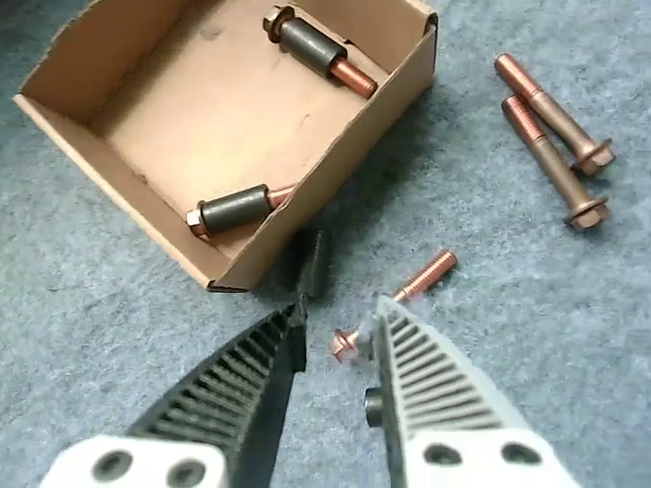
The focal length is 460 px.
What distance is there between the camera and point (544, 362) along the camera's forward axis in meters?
0.212

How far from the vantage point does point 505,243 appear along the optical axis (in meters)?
0.222

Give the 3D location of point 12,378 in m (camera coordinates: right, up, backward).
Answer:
(-0.184, -0.080, -0.270)

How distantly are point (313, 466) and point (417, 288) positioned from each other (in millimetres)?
102

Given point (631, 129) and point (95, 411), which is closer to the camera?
point (631, 129)

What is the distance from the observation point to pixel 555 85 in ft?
0.746

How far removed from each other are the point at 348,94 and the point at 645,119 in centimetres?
14.4

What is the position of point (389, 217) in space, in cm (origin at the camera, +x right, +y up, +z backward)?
(3.3, 1.4, -23.6)

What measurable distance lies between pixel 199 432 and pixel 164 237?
0.136 metres

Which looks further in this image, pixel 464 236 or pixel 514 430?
pixel 464 236

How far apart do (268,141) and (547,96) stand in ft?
0.469

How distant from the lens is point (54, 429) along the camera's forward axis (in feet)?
0.853

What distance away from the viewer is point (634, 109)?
0.714 feet

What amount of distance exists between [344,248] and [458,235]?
5.7 centimetres

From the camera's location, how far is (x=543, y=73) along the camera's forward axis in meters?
0.229

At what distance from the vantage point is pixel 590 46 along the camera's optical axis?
0.226 metres

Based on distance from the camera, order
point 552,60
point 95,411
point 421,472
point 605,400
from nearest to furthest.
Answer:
point 421,472 → point 605,400 → point 552,60 → point 95,411

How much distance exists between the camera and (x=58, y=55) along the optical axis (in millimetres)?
237

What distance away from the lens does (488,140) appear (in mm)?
231

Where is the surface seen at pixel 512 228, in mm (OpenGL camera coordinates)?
(90, 7, -222)

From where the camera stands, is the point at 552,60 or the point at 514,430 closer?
the point at 514,430

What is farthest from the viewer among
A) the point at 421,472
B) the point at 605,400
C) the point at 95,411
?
the point at 95,411

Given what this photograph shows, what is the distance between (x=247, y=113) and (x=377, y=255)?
110 millimetres
